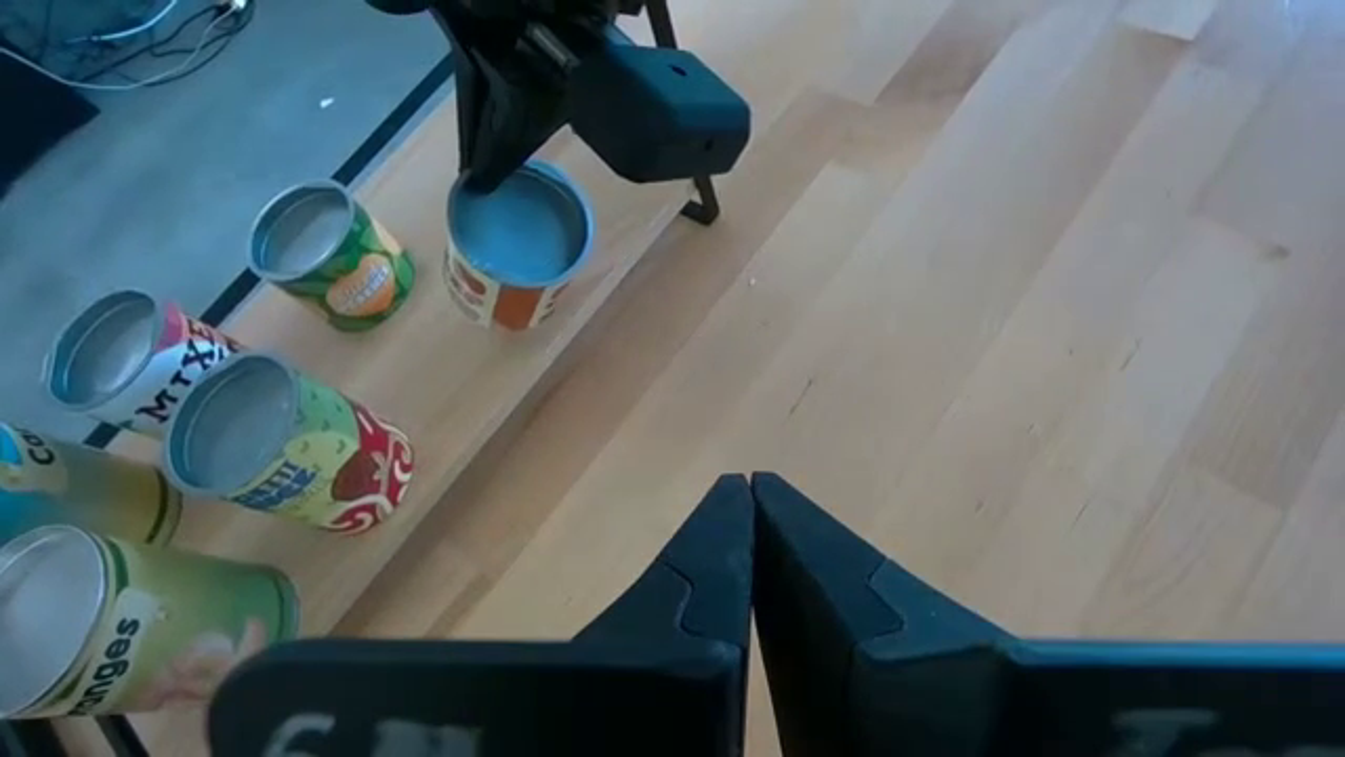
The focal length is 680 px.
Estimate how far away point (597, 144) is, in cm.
22.1
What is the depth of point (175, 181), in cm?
202.3
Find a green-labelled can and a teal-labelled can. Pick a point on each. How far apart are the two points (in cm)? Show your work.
Green-labelled can: pixel (133, 619), depth ≈ 25.6 cm
Teal-labelled can: pixel (72, 484), depth ≈ 32.4 cm
Offset across the image ≈ 9.4 cm
Depth offset = 32.4 − 25.6 = 6.8 cm
Straight-line distance = √(offset across the image² + depth offset²) = √(9.4² + 6.8²) = 11.6 cm
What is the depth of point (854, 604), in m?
0.064
